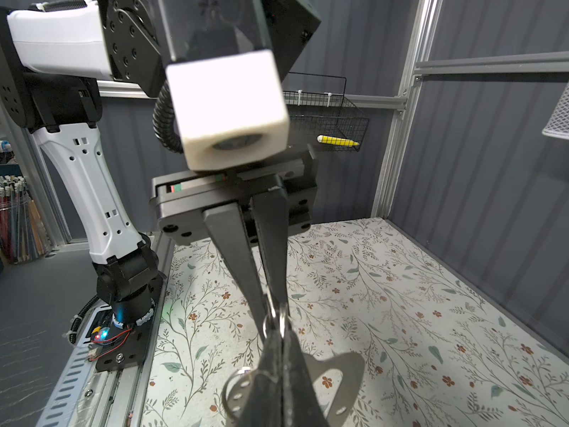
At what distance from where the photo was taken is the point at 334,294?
553mm

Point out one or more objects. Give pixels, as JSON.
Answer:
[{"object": "flat silver key", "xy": [342, 369]}]

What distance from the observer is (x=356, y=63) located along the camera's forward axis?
68.4cm

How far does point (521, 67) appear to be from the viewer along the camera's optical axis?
0.47 meters

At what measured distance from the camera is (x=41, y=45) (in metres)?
0.26

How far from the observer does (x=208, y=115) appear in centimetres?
6.2

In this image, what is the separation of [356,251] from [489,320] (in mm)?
309

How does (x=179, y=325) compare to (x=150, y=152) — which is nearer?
(x=179, y=325)

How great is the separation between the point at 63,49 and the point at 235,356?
1.497 feet

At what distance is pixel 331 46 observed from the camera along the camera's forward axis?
64.8 cm

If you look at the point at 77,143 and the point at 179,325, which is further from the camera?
the point at 179,325

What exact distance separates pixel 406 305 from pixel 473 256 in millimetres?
255

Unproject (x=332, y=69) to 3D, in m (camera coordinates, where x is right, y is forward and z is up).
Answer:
(0.136, 0.673, 0.385)

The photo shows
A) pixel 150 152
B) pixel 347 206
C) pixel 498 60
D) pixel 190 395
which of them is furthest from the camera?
pixel 347 206

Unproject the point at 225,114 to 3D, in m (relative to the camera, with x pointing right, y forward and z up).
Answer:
(-0.016, 0.063, 0.025)

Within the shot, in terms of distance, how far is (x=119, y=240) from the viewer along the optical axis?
1.263 feet

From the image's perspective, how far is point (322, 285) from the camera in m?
0.57

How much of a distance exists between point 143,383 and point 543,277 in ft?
2.50
